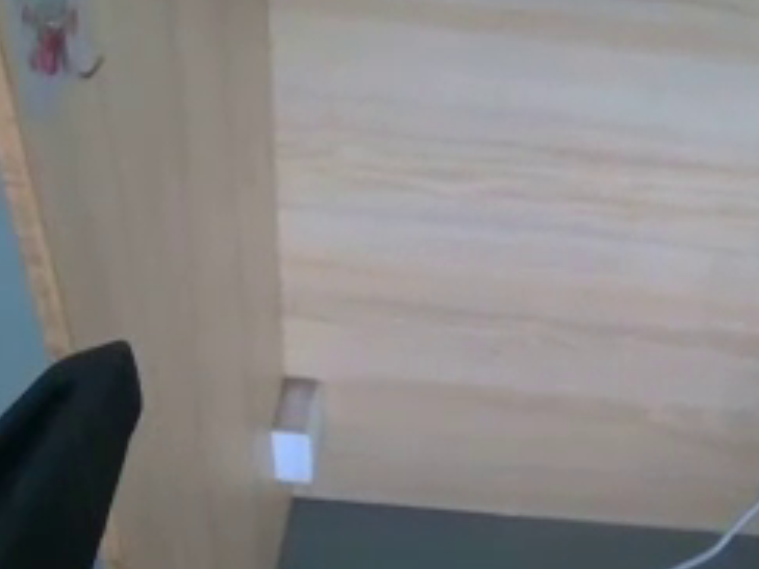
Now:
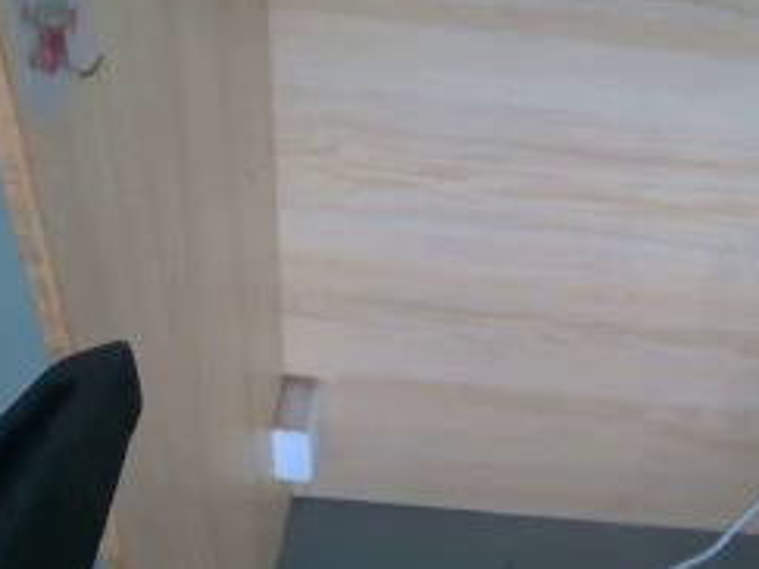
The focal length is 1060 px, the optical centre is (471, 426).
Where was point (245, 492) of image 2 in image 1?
[245, 493]
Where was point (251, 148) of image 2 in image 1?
[251, 150]
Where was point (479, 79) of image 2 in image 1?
[479, 81]
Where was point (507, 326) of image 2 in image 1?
[507, 328]
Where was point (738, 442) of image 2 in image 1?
[738, 443]
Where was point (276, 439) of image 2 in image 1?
[276, 440]
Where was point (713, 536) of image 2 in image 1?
[713, 537]
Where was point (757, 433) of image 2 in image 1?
[757, 434]
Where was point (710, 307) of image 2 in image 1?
[710, 309]
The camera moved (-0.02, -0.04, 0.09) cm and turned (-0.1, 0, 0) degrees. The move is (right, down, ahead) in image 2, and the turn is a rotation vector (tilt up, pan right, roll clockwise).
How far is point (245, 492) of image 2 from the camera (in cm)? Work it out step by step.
In image 1: (245, 493)
Lens distortion: small
With the camera's turn undone = (245, 493) rotated by (0.1, 0, 0) degrees = (245, 491)
Shift in y = 491 − 492 = -1 px, too small to triangulate
Depth by eye ≈ 92.5 cm
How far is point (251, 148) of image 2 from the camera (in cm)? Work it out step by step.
In image 1: (251, 150)
Lens distortion: small
With the camera's turn undone = (251, 150) rotated by (0.1, 0, 0) degrees = (251, 148)
Shift in x = 251 − 251 = 0 px, too small to triangulate
Depth by eye ≈ 79.4 cm
